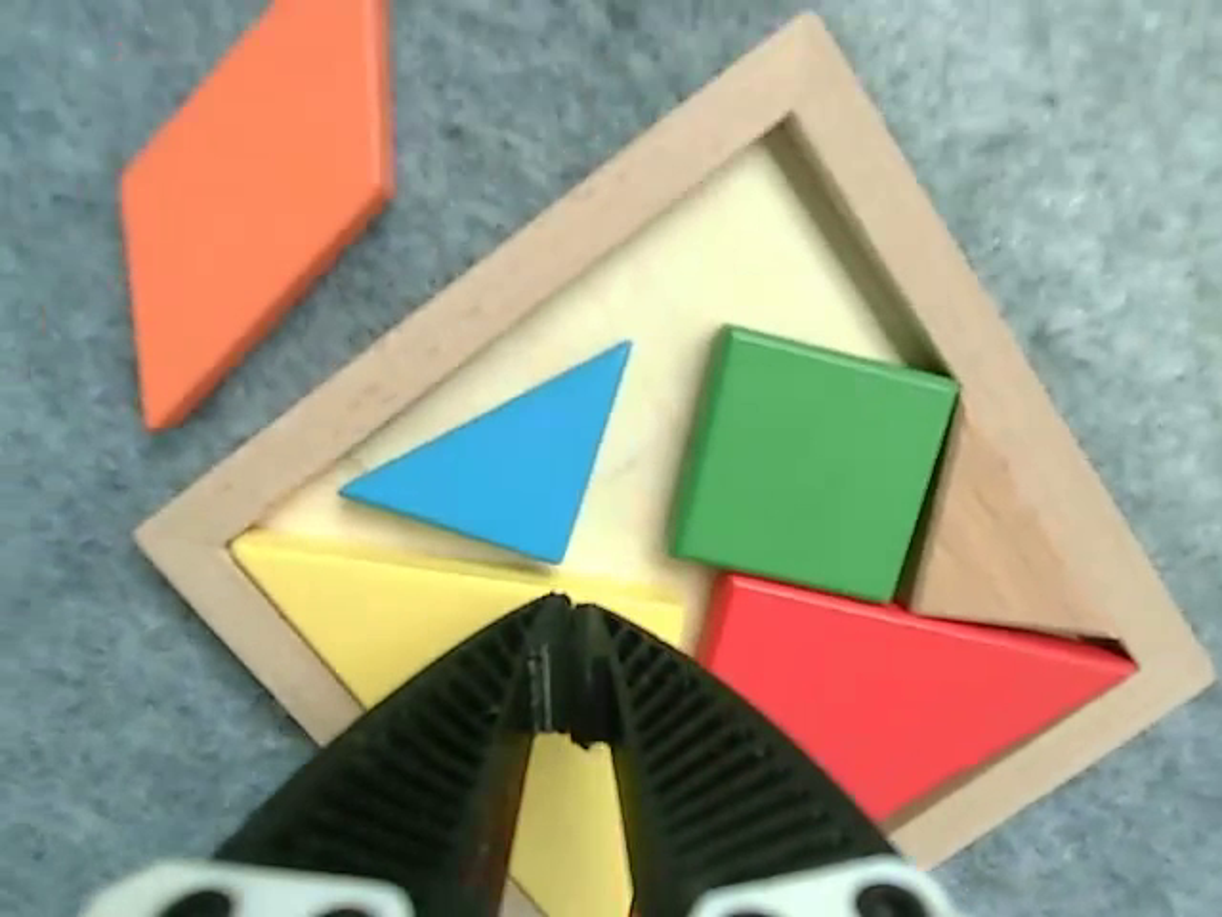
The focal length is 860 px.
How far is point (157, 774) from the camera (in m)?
0.140
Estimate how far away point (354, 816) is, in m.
0.082
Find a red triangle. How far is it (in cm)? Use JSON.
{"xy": [898, 698], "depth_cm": 13.4}
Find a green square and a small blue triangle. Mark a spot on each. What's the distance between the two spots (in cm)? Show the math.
Green square: at (816, 444), depth: about 12.4 cm
Small blue triangle: at (503, 478), depth: about 12.6 cm
Gap across the image: about 4.6 cm
Depth gap = 12.6 - 12.4 = 0.2 cm
Distance = sqrt(gap across the image^2 + depth gap^2) = sqrt(4.6^2 + 0.2^2) = 4.6 cm
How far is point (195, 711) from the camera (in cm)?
13.8
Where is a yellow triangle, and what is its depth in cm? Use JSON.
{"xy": [379, 612], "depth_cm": 12.7}
